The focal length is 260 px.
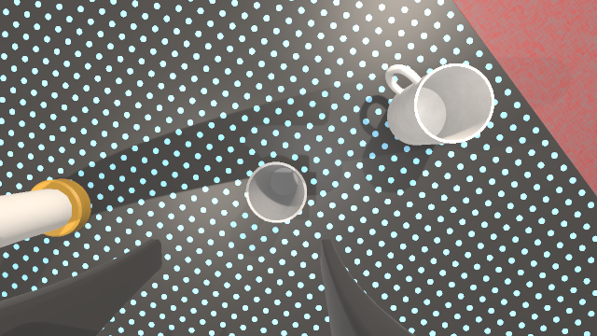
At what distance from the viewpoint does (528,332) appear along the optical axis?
405 mm

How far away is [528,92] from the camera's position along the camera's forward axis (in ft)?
3.714

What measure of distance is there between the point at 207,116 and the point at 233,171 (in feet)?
0.310

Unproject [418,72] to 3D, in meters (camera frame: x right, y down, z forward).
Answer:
(0.180, -0.144, 0.384)

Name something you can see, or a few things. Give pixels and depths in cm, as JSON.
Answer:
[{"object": "mug", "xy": [439, 105], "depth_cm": 38.2}, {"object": "cup", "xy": [276, 192], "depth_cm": 39.9}]

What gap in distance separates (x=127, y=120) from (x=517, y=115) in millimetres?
599

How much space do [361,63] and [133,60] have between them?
0.351 m

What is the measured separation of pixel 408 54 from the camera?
0.383 metres

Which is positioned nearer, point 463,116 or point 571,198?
point 463,116

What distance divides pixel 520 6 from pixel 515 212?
1.226 meters

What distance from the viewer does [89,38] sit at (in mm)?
396

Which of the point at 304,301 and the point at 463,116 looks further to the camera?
the point at 304,301

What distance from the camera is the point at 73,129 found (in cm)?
40.7

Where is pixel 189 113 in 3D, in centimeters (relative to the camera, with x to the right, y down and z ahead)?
(-17.0, -8.5, 39.9)

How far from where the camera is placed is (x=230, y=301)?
417 mm

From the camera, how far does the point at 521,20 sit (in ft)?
3.651

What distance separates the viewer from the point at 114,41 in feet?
1.297

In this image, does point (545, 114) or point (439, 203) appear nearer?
point (439, 203)
